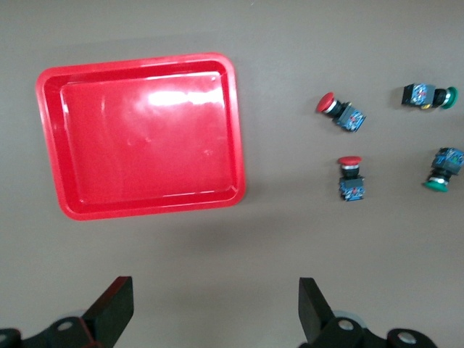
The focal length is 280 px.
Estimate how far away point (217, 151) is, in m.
0.514
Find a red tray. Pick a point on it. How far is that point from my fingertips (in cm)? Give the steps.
Where the fingertips would meet: pixel (216, 283), depth ~ 16.4 cm
Red tray: pixel (141, 134), depth ~ 50.5 cm
Ahead = object depth - fingertip depth = 50.5 - 16.4 = 34.1 cm
Right of the fingertips ~ -15.6 cm
Down from the fingertips ~ -13.9 cm
Total distance = sqrt(ahead**2 + right**2 + down**2) = sqrt(34.1**2 + (-15.6)**2 + (-13.9)**2) = 40.0 cm
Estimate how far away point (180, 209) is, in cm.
50.3
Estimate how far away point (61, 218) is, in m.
0.526
